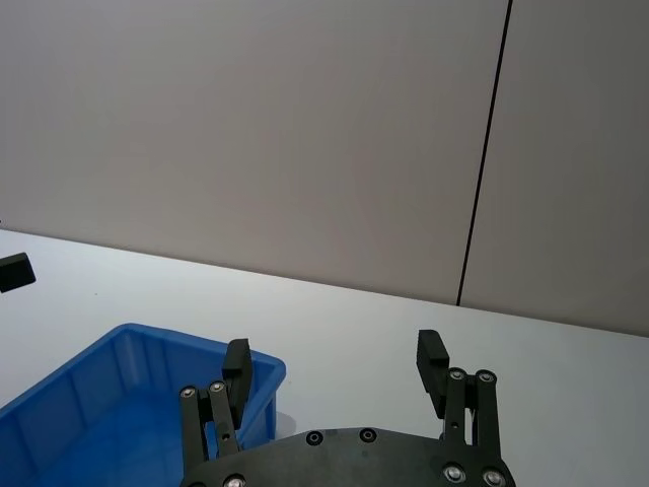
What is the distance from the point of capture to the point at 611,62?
0.423m

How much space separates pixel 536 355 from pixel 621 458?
0.455 feet

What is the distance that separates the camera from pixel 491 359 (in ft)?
1.533

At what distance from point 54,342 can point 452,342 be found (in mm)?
487

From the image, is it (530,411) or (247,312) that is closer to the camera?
(530,411)

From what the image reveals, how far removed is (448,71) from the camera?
0.474 m

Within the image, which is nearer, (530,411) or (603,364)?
(530,411)

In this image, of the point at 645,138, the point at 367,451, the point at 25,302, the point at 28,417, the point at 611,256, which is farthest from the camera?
the point at 25,302

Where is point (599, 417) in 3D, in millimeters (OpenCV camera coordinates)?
(272, 170, 388)

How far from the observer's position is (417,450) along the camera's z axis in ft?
0.322

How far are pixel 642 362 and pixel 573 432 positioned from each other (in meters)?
0.173

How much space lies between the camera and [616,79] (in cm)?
42.7

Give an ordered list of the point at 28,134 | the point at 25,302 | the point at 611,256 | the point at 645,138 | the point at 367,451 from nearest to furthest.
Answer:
the point at 367,451
the point at 645,138
the point at 611,256
the point at 25,302
the point at 28,134

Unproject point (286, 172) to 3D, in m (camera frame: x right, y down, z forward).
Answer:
(-0.052, -0.104, 0.584)

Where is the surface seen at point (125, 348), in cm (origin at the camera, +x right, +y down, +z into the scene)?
(-19.3, 10.2, 38.9)

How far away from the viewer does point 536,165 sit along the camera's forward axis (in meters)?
0.482

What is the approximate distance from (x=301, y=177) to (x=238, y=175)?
10.2 centimetres

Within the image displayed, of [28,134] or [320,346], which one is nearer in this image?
[320,346]

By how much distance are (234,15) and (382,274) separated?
411 millimetres

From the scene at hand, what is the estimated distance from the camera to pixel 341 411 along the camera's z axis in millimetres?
392

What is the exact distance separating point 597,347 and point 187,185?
62.0cm

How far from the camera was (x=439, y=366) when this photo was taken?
0.498 feet

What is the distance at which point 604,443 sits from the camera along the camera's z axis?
36.0 cm
